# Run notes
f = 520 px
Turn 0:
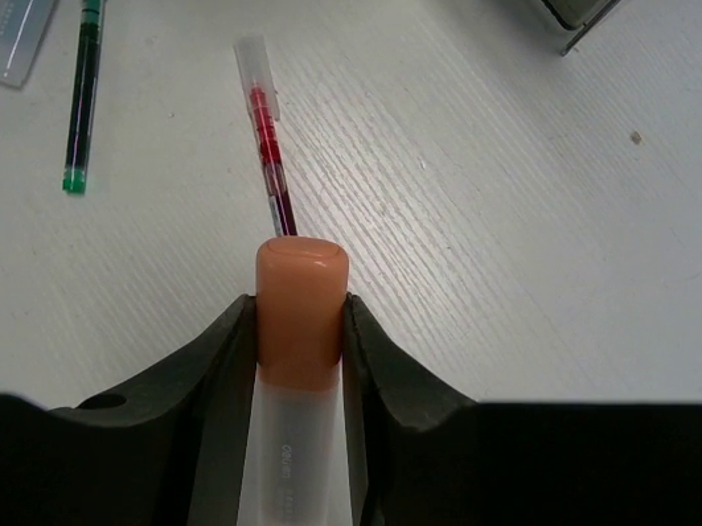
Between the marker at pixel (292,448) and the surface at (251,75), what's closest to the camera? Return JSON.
{"result": "marker at pixel (292,448)"}
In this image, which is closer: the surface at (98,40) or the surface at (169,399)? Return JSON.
{"result": "surface at (169,399)"}
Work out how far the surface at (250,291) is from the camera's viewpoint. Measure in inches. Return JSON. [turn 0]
{"result_in": 10.0}
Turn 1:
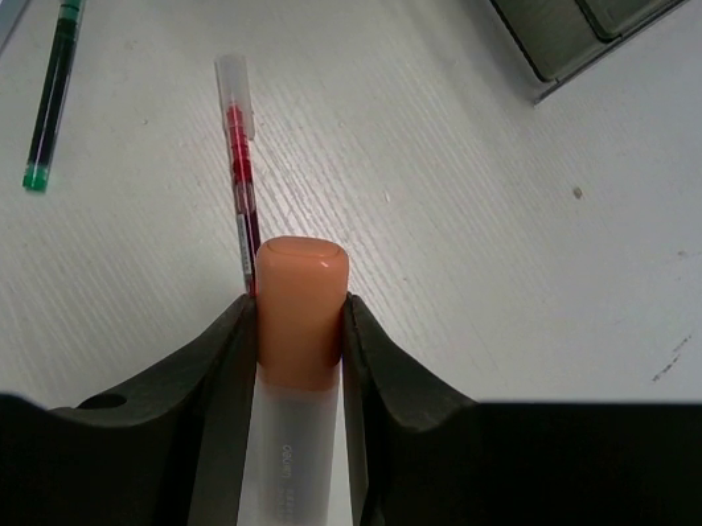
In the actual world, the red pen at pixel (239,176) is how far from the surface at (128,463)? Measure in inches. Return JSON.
{"result_in": 8.5}
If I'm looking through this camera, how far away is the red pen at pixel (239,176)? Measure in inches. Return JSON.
{"result_in": 10.0}
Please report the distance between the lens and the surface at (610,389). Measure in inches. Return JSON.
{"result_in": 11.6}
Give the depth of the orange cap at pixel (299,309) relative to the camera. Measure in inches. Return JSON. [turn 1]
{"result_in": 5.1}
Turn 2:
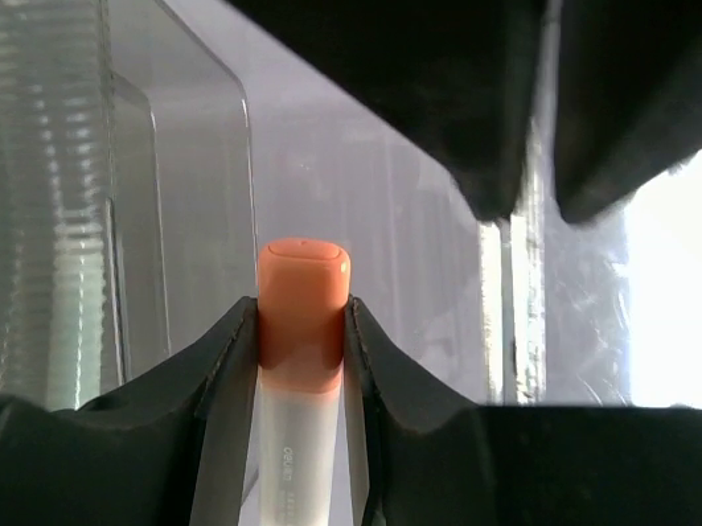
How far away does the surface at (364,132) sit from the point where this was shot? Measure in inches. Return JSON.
{"result_in": 14.2}
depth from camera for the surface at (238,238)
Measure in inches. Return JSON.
{"result_in": 14.6}
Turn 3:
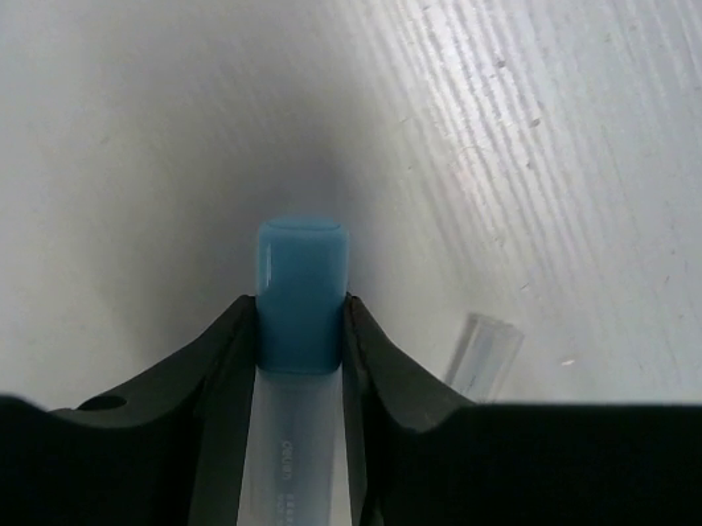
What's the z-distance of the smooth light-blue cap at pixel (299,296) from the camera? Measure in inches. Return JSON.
{"result_in": 5.2}
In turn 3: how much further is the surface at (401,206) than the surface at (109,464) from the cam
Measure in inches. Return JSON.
{"result_in": 4.2}
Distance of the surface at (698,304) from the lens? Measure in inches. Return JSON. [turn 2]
{"result_in": 13.2}
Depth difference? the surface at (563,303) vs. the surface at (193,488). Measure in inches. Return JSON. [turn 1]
{"result_in": 8.8}
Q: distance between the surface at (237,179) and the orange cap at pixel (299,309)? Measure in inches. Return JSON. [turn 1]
{"result_in": 5.6}
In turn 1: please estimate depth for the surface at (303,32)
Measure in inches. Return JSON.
{"result_in": 10.8}
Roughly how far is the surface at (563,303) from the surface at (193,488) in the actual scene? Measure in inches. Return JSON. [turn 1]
{"result_in": 10.4}
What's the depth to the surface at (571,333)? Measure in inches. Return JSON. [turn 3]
{"result_in": 6.4}
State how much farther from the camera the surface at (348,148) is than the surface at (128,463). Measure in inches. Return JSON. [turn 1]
{"result_in": 8.8}
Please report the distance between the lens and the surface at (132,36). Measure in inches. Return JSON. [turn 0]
{"result_in": 10.1}
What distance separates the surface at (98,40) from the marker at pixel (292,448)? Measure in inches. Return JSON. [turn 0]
{"result_in": 8.9}
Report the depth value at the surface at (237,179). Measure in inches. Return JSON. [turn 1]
{"result_in": 10.0}
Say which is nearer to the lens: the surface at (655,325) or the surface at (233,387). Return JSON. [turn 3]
{"result": "surface at (233,387)"}
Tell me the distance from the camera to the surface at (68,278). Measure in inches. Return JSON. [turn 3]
{"result_in": 6.4}
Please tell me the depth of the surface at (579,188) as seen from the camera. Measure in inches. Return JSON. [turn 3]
{"result_in": 5.9}
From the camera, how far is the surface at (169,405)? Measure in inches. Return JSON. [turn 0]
{"result_in": 2.8}
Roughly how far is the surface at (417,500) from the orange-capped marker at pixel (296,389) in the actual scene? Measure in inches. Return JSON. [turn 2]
{"result_in": 3.6}
